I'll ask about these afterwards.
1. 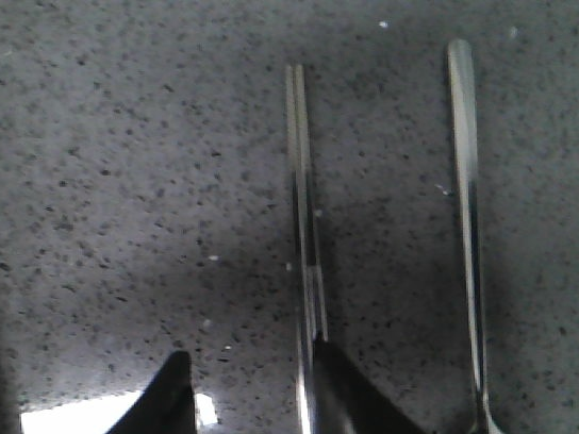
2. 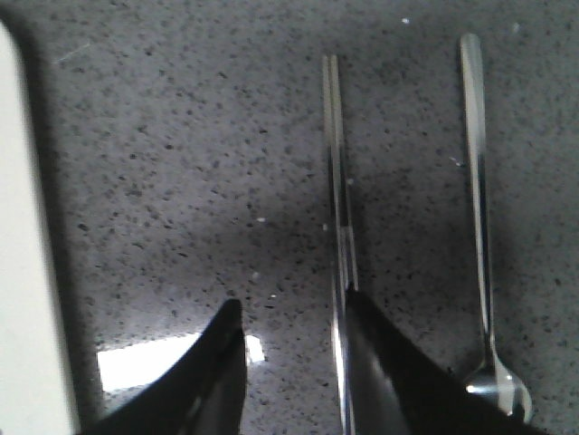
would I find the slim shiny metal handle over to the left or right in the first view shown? Right
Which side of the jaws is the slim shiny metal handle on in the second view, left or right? Right
